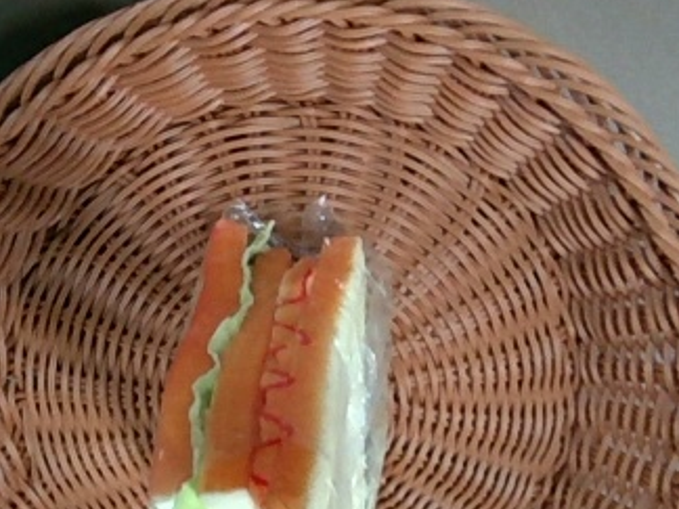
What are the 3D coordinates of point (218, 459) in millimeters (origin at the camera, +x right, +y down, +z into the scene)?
(-30, 50, 195)

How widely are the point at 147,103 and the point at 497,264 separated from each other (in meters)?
0.137

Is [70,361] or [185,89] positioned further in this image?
[70,361]

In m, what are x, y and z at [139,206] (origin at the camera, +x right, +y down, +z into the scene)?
(-0.073, -0.017, 0.291)

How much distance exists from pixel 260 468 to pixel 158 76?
0.132 meters

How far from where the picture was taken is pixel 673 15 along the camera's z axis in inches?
12.16

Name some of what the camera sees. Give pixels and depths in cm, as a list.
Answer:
- sandwich (271, 413): 20.7 cm

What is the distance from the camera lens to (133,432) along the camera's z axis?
30.3 centimetres

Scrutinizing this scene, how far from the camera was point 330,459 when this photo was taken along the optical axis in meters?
0.203

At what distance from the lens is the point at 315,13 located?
0.793 feet

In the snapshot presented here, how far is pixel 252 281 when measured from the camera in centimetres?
25.5

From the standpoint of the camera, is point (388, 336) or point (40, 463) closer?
point (388, 336)

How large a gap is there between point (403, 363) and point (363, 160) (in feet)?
0.247

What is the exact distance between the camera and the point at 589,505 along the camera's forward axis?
30.9 centimetres

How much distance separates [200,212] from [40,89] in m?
0.072

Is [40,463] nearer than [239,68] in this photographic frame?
No

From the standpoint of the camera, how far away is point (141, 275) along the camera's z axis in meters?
0.291

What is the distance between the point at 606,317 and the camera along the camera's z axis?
0.297 meters
